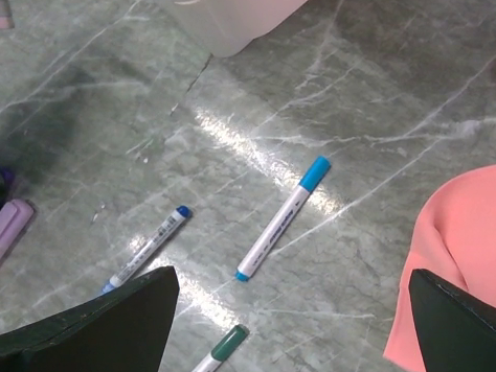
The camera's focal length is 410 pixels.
sideways alignment to the pink highlighter seen at x=12, y=218: 0.272 m to the left
the blue-capped pen seen at x=319, y=168 lateral offset: 0.016 m to the right
the blue-capped pen seen at x=319, y=168 distance along gripper axis: 0.174 m
